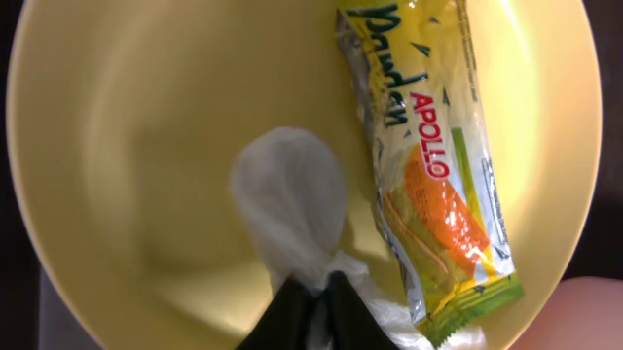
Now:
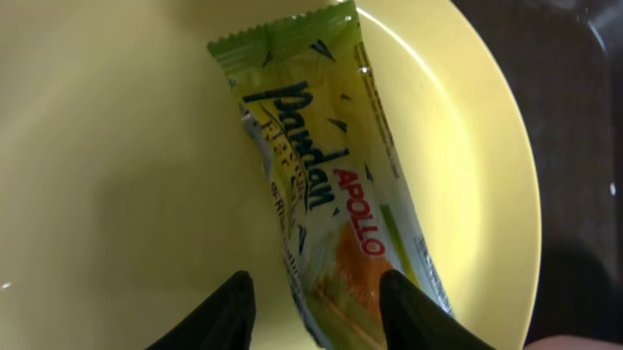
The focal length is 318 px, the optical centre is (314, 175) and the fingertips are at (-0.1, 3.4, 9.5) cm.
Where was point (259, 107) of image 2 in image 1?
[356, 23]
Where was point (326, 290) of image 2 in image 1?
[394, 202]
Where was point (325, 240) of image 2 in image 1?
[397, 157]
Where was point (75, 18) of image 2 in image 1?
out of view
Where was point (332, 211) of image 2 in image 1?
[404, 132]
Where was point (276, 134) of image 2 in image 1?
[370, 49]
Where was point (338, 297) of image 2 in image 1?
[403, 210]
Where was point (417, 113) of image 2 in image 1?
[497, 41]
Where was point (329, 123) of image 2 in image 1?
[412, 48]
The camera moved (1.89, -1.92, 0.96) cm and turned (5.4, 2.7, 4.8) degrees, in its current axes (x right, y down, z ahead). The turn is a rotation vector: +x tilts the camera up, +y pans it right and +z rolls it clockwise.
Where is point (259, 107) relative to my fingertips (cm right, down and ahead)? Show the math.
Same point in image 1: (356, 23)
Lens distortion: small
Corrected for the turn = (356, 23) rotated by (-5.4, -2.7, -4.8) degrees = (328, 57)
Disparity in x = 328 - 259 = 69 px
Pixels from centre = 328 - 314 = 14 px
Depth = (focal length · move right - pixels from centre · move ahead) / disparity = (318 · 1.89 - 14 · 0.96) / 69 = (601.02 - 13.44) / 69 = 587.58 / 69 = 8.5 cm
Right of the camera = (x - centre x) · depth / focal length = (259 - 314) · 8.5 / 318 = -1.5 cm
Down from the camera = (y - centre y) · depth / focal length = (107 - 175) · 8.5 / 318 = -1.8 cm
Offset = (right, down, depth) - fingertips = (-1.5, -1.8, 8.5) - (-0.1, 3.4, 9.5) = (-1.4, -5.2, -1.0) cm
Between the fingers? no
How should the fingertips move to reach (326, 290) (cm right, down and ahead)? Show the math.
Same point in image 1: (394, 202)
Lens distortion: small
Corrected for the turn = (394, 202) rotated by (-5.4, -2.7, -4.8) degrees = (382, 226)
Disparity in y = 226 - 290 = -64 px
Pixels from centre = 226 - 175 = 51 px
Depth = (focal length · move down - pixels from centre · move ahead) / disparity = (318 · (-1.92) - 51 · 0.96) / (-64) = (-610.56 - 48.96) / (-64) = -659.52 / (-64) = 10.3 cm
Right of the camera = (x - centre x) · depth / focal length = (326 - 314) · 10.3 / 318 = 0.4 cm
Down from the camera = (y - centre y) · depth / focal length = (290 - 175) · 10.3 / 318 = 3.7 cm
Offset = (right, down, depth) - fingertips = (0.4, 3.7, 10.3) - (-0.1, 3.4, 9.5) = (0.5, 0.3, 0.8) cm
Between the fingers? maybe
